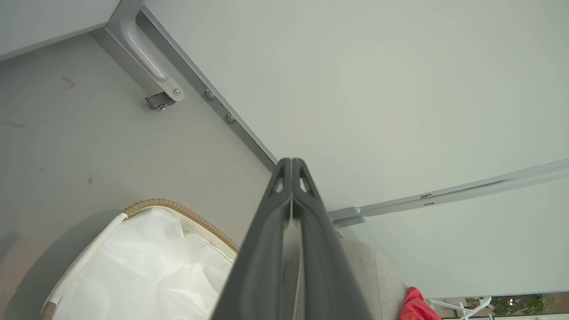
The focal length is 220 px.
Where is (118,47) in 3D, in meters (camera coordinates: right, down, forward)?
(-0.402, -0.253, 0.506)

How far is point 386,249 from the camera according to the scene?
3.397ft

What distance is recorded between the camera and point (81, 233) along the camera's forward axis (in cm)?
35.4

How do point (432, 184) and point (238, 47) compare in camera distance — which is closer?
point (238, 47)

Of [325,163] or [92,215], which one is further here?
[325,163]

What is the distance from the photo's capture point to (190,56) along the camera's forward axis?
58.0cm

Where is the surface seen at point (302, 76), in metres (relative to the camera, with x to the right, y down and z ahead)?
(0.047, -0.197, 0.561)

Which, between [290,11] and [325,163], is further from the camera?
[325,163]

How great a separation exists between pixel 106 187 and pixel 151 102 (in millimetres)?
204

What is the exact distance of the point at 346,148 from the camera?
68.7cm

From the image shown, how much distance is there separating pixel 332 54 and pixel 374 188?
19.55 inches

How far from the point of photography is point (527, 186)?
0.64 metres

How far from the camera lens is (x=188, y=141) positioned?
23.38 inches

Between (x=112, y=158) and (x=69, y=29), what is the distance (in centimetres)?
24.1

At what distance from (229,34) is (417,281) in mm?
1496

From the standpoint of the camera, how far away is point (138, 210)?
1.028 feet

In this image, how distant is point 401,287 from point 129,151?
2.499 feet

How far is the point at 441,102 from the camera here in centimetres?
53.3

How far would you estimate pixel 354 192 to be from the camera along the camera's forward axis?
0.82 meters

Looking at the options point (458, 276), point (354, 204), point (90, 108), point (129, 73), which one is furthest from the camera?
point (458, 276)

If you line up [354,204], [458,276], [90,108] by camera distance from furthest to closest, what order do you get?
[458,276], [354,204], [90,108]

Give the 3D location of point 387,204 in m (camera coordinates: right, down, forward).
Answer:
(0.394, 0.201, 0.829)

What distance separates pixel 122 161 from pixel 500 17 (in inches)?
31.96
